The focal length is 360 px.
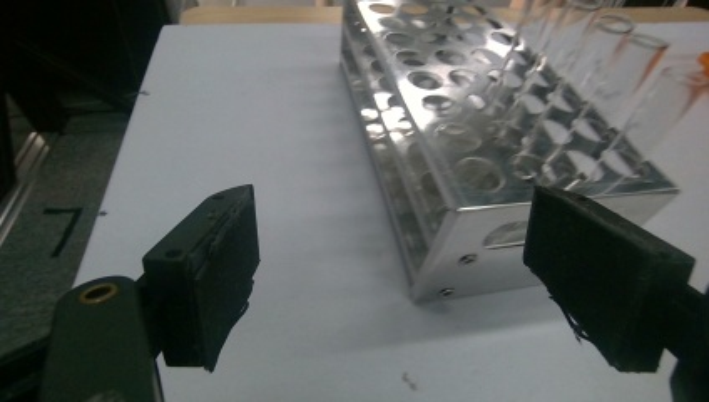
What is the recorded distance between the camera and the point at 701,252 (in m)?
0.225

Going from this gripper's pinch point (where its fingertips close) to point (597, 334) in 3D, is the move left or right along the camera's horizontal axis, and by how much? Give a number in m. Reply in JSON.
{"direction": "right", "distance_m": 0.041}

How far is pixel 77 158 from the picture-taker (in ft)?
3.816

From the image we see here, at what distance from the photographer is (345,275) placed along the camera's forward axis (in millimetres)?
193

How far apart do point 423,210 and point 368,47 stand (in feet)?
0.462

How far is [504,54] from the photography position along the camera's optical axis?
218 millimetres

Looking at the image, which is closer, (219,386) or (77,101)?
(219,386)

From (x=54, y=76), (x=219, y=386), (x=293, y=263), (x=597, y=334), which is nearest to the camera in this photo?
(x=597, y=334)

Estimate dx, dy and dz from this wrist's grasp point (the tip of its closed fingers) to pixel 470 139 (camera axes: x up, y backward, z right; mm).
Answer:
(29, -49, 41)

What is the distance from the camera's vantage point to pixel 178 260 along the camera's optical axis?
0.204 feet

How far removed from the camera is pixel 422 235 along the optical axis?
17.9cm

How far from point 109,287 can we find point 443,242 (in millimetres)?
115

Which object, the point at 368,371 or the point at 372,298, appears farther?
the point at 372,298

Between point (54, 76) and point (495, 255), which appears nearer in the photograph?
point (495, 255)

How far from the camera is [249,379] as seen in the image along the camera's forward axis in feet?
0.509

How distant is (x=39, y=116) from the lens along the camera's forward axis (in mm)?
1182

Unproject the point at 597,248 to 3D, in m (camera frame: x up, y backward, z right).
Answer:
(-0.010, -0.075, 0.051)

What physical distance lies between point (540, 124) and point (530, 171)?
37mm

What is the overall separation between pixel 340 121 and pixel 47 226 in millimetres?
1090

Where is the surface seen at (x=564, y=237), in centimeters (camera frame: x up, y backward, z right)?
(-0.8, -8.5, 4.9)

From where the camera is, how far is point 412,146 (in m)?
0.184

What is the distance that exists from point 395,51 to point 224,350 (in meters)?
0.182

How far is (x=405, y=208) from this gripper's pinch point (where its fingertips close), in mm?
86

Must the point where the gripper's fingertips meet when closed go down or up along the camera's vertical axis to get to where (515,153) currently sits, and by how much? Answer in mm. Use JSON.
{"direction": "up", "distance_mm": 23}

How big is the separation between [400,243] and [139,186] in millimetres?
164

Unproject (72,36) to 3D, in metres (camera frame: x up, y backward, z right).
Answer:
(0.513, -1.120, -0.877)

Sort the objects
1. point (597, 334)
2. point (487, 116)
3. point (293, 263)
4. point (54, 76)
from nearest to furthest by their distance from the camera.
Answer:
point (597, 334), point (487, 116), point (293, 263), point (54, 76)
